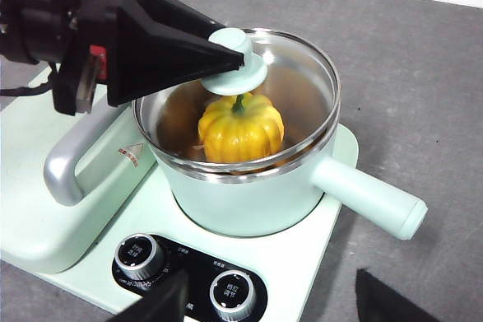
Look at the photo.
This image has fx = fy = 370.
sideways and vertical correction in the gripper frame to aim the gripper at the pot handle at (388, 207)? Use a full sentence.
The sideways and vertical offset from the gripper's axis to the pot handle at (388, 207) is 3.2 in right and 1.2 in down.
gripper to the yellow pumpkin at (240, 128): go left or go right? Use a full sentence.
Relative to the end effector, the yellow pumpkin at (240, 128) falls on the left.
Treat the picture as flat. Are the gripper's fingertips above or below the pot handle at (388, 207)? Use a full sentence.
The gripper's fingertips appear below the pot handle at (388, 207) in the picture.
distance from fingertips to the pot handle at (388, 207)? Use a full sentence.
The pot handle at (388, 207) lies roughly 6.2 in from the fingertips.
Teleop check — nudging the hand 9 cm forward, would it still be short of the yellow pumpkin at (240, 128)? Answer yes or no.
Yes
